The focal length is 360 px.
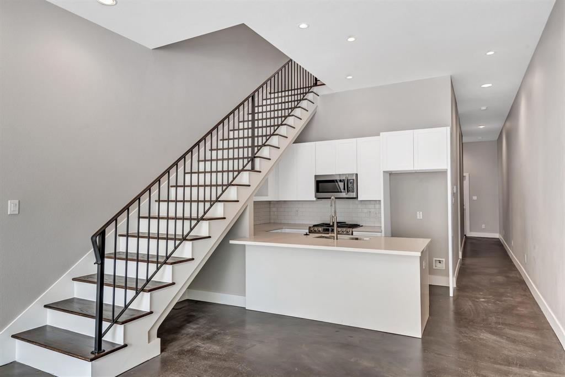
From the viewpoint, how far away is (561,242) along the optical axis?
3234 mm

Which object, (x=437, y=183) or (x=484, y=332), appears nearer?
(x=484, y=332)

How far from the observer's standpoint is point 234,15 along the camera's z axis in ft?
11.6

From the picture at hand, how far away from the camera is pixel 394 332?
3.61m

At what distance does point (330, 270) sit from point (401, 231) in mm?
2196

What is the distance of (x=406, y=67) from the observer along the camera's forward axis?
497 centimetres

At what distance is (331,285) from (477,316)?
1.75 m

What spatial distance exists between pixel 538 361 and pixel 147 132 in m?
4.60

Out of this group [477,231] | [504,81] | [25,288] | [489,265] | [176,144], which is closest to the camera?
[25,288]

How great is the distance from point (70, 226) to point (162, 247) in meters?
0.92

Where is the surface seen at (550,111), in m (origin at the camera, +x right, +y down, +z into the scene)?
(2.73, -0.79, 3.63)

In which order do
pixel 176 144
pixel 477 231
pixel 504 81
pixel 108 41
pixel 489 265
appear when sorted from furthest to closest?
pixel 477 231 → pixel 489 265 → pixel 504 81 → pixel 176 144 → pixel 108 41

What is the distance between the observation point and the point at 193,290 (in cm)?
498

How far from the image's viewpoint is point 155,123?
4535 mm

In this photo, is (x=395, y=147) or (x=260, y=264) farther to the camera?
(x=395, y=147)

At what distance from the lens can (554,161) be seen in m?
3.46

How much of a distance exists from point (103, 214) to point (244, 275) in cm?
185

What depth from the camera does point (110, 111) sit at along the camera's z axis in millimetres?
3980

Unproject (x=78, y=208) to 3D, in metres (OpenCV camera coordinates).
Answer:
(-2.11, 0.20, 3.68)

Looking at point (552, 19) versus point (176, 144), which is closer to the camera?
point (552, 19)

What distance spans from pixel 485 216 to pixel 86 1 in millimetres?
12052

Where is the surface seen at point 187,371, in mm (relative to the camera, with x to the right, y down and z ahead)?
(-756, 1464, 2848)

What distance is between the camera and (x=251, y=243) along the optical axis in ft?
13.6
